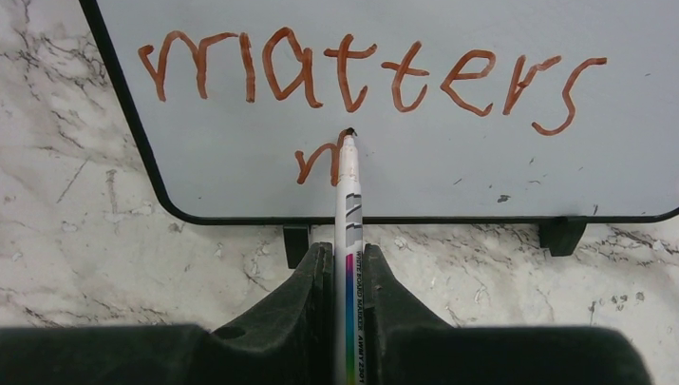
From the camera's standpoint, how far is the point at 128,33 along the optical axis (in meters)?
0.160

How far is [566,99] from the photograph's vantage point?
0.176 m

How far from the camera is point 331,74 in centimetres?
17.0

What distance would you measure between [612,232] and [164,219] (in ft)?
0.942

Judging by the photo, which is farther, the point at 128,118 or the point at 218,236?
the point at 218,236

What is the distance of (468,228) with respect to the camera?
25.6cm

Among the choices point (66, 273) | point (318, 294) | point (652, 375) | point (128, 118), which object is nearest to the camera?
point (652, 375)

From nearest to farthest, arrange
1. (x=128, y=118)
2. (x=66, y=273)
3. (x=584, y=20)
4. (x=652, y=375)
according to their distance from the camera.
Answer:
(x=652, y=375)
(x=584, y=20)
(x=128, y=118)
(x=66, y=273)

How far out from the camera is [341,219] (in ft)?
0.492

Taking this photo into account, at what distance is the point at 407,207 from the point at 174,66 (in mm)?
129

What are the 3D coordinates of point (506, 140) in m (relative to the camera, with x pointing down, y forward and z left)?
(-0.025, 0.191, -0.080)

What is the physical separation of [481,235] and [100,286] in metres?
0.229

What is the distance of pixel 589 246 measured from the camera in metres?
0.259

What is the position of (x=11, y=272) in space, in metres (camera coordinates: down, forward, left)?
(0.045, 0.239, 0.183)

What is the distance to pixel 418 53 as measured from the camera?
16.3cm

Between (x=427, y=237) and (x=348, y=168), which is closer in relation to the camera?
(x=348, y=168)

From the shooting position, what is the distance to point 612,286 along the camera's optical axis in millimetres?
254

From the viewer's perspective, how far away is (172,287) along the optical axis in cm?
24.1

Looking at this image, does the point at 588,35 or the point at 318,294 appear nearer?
the point at 318,294

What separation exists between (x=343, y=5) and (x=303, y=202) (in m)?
0.102

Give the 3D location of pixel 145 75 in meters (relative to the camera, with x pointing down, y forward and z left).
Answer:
(-0.047, 0.171, 0.078)

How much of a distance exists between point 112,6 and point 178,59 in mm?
27

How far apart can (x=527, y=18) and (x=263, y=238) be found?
0.179 metres
